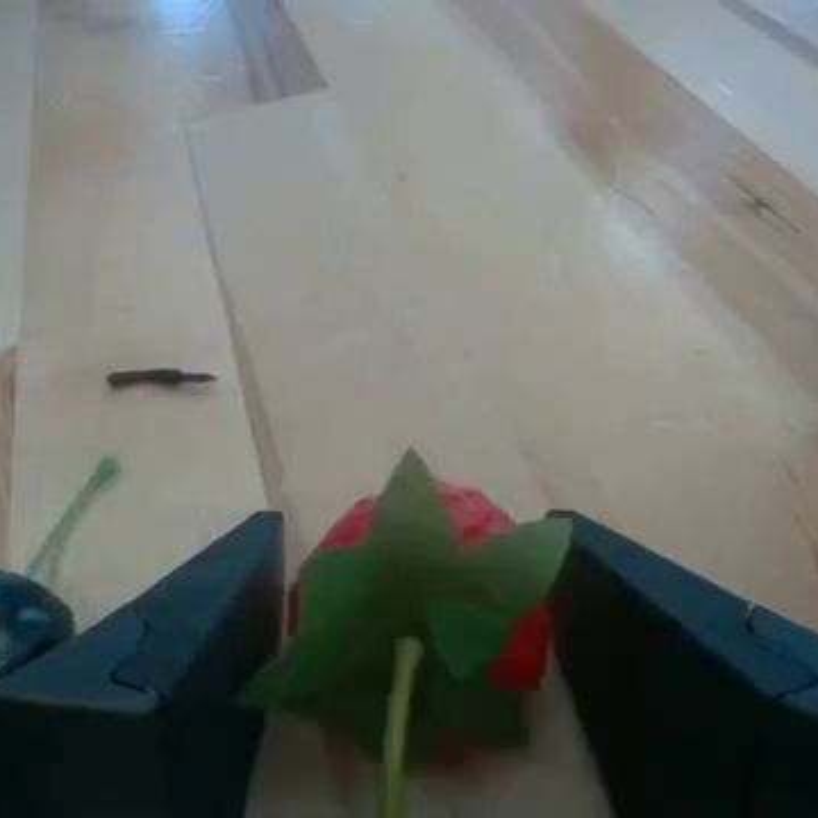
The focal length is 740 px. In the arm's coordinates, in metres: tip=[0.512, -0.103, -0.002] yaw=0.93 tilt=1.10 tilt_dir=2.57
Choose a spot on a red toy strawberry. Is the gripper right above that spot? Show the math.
Red toy strawberry: at (412, 660)
Going straight down, the gripper lands at: (429, 561)
Gap right in the image: about -0.002 m
Gap up in the image: about -0.024 m
Image right, in the arm's axes = (cos(yaw), sin(yaw)) = (cos(0.93), sin(0.93)) = (0.598, 0.802)
Image up, in the arm's axes = (-sin(yaw), cos(yaw)) = (-0.802, 0.598)
Move = gap right * image right + gap up * image up = -0.002 * (0.598, 0.802) + (-0.024) * (-0.802, 0.598) = (0.018, -0.016) m
New position = tip + move = (0.512, -0.103) + (0.018, -0.016) = (0.530, -0.119) m
Distance to move = sqrt(0.018^2 + (-0.016)^2) = 0.024 m
Lined up (within 0.02 m)? 0.024 >= 0.02, so no
